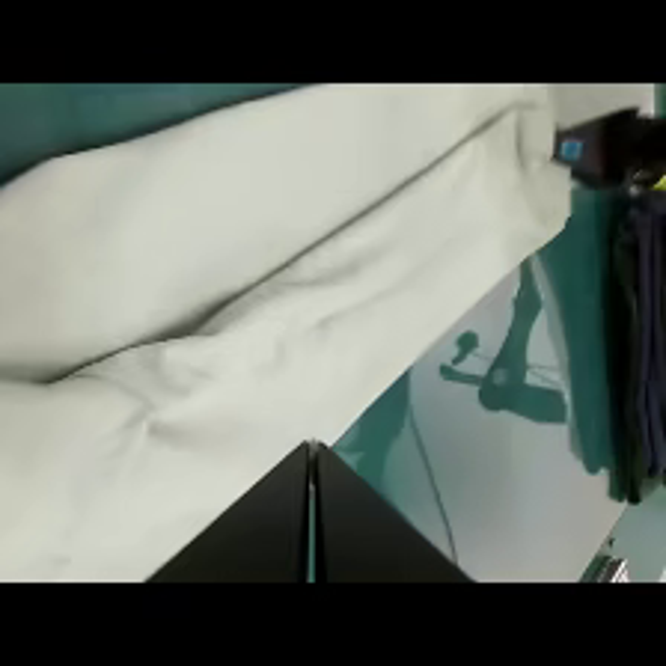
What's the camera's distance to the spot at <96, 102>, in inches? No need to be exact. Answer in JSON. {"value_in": 12}
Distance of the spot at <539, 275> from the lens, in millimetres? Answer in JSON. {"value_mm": 635}
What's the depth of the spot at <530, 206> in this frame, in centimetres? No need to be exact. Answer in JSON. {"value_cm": 61}
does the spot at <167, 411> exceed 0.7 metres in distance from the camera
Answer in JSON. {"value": false}
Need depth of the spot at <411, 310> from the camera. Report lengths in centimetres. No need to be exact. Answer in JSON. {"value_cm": 48}
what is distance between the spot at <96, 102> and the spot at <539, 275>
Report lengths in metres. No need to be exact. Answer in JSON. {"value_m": 0.45}
